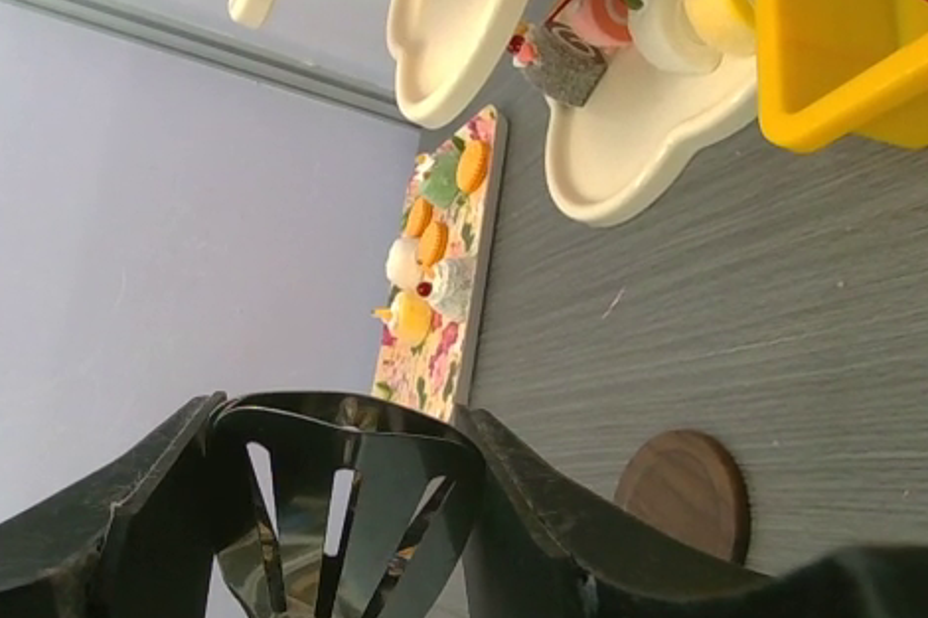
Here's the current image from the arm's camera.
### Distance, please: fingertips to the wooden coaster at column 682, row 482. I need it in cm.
Right now, the wooden coaster at column 682, row 482 is 27.6 centimetres from the gripper tips.

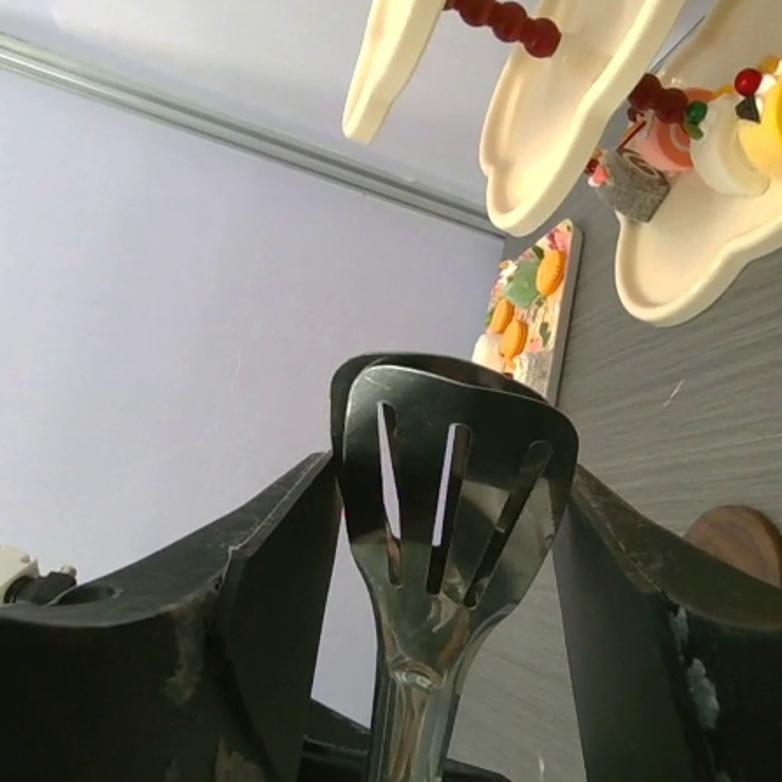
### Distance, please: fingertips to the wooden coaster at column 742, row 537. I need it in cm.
Right now, the wooden coaster at column 742, row 537 is 27.4 centimetres from the gripper tips.

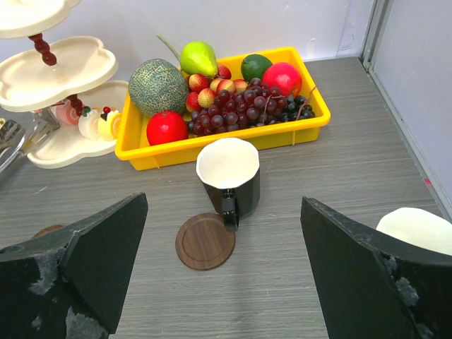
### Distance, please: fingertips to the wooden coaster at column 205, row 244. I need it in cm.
Right now, the wooden coaster at column 205, row 244 is 27.3 centimetres from the gripper tips.

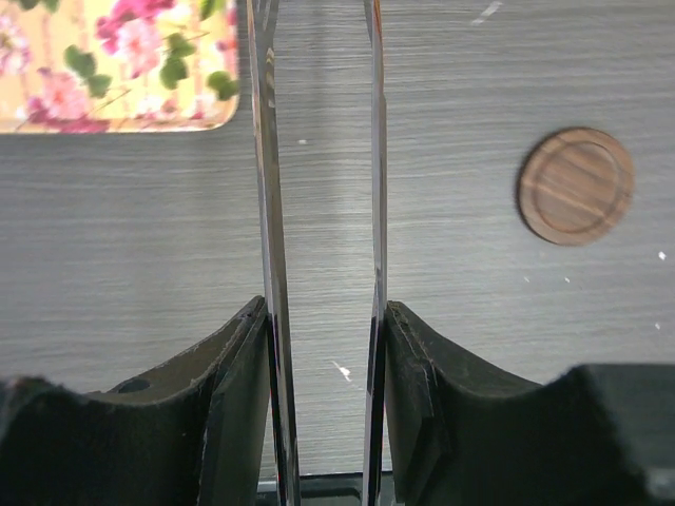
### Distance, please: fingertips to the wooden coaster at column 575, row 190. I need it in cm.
Right now, the wooden coaster at column 575, row 190 is 25.8 centimetres from the gripper tips.

